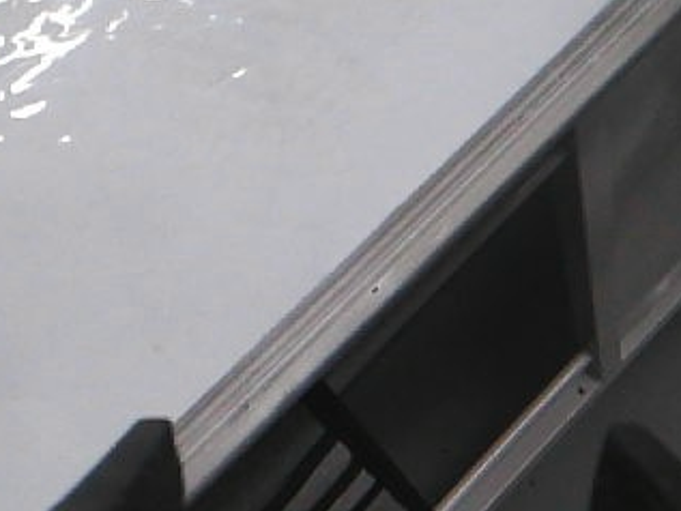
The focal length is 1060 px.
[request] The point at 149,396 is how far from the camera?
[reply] 29.2 cm
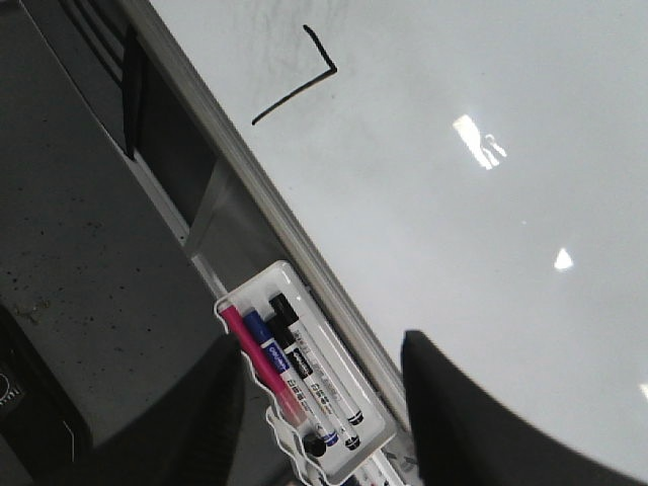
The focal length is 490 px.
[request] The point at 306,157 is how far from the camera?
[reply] 32.5 cm
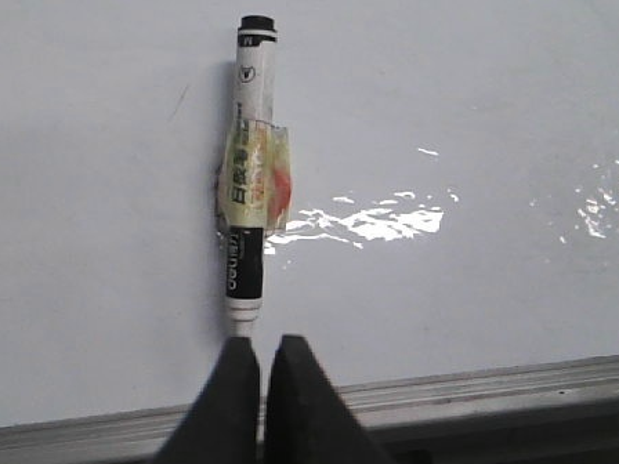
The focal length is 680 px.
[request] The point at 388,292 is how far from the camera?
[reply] 29.2 cm
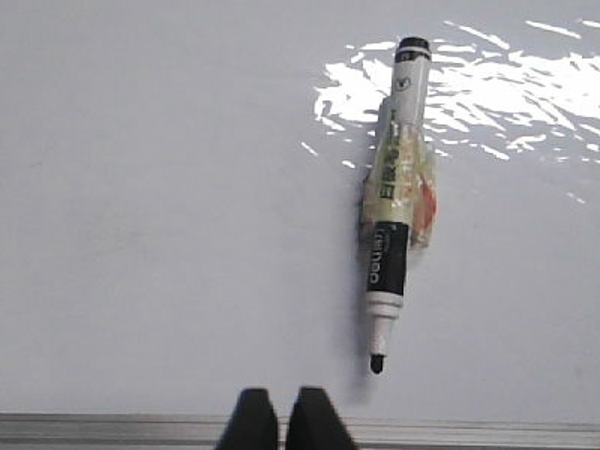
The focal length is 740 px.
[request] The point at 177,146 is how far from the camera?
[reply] 31.5 cm
